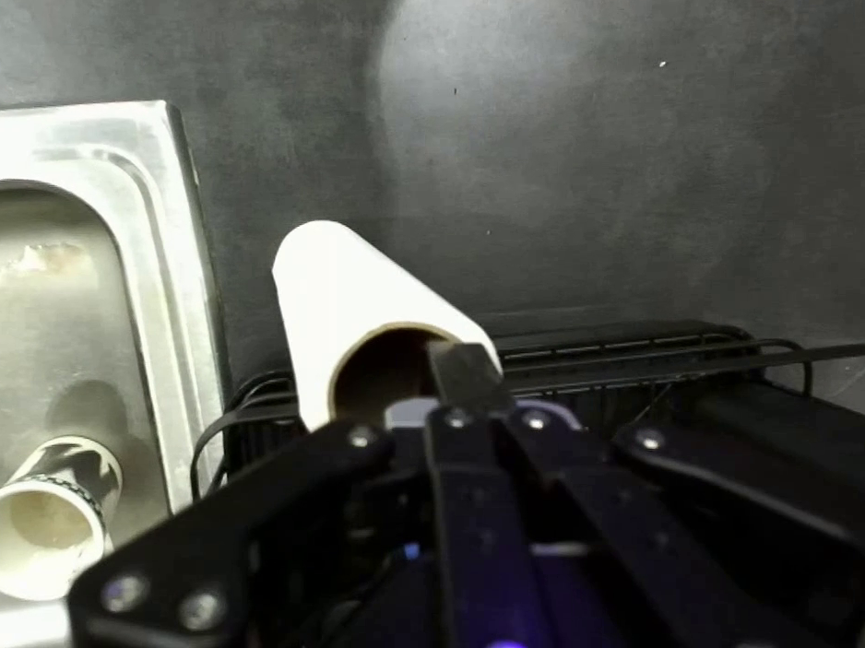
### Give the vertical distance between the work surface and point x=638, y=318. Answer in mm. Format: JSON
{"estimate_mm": 0}

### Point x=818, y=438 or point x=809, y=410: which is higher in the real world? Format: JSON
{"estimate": "point x=818, y=438"}

